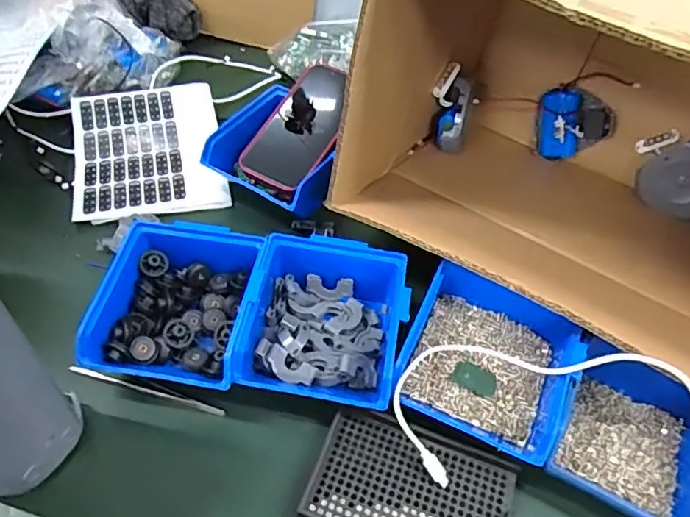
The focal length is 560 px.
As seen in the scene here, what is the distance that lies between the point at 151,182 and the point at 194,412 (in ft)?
0.887

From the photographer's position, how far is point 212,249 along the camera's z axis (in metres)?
0.501

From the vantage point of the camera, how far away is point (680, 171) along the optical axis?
57.7cm

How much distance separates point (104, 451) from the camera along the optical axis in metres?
0.407

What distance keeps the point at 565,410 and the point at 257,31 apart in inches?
24.80

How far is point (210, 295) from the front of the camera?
48.9 centimetres

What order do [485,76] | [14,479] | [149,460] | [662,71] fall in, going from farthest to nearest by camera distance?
[485,76] → [662,71] → [149,460] → [14,479]

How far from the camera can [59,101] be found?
646mm

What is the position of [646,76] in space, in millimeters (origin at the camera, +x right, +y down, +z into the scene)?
(300, -182, 577)

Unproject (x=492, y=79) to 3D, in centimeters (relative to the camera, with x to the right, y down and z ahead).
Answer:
(16.4, -20.2, 64.0)

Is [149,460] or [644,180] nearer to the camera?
[149,460]

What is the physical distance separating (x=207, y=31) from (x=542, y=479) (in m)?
0.689

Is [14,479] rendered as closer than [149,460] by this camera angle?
Yes

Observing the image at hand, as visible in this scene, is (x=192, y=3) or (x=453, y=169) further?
(x=192, y=3)

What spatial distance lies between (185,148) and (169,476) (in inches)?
14.48

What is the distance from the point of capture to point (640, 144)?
59.7cm

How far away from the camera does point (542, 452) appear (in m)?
0.378

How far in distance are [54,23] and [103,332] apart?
35.3 cm

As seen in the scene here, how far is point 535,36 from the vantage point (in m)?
0.602

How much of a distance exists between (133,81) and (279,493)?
20.44 inches

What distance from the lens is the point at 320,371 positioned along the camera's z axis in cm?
43.6

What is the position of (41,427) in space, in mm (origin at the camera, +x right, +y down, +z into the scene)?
(-204, 113, 362)

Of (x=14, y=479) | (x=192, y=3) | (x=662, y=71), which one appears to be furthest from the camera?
(x=192, y=3)
